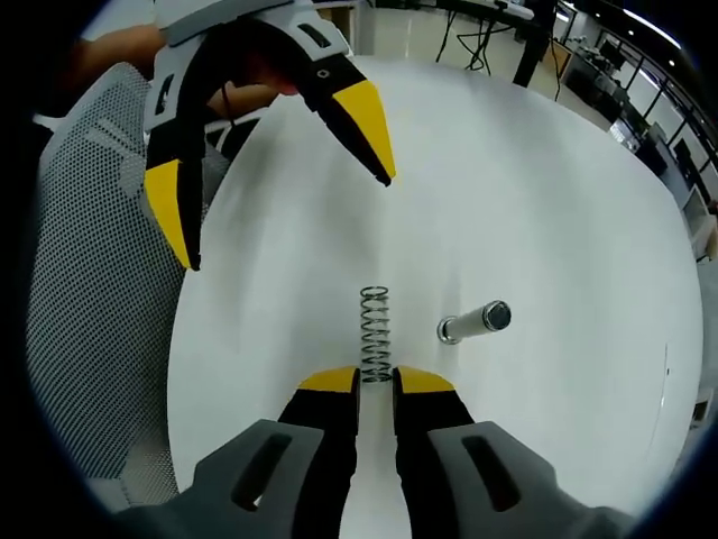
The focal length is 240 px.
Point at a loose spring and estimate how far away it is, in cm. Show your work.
Location: (375, 330)
Edge pixels: (376, 286), (376, 382)
Size in the image = 382 - 286 = 96 px
Actual size: about 5.5 cm
Distance from the camera = focal length * actual size / size in the image = 240 * 5.5 / 96 = 13.8 cm
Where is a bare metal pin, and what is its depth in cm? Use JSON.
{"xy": [475, 319], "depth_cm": 8.3}
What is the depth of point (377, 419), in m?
0.111
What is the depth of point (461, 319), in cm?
10.2
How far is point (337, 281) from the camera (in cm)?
14.2
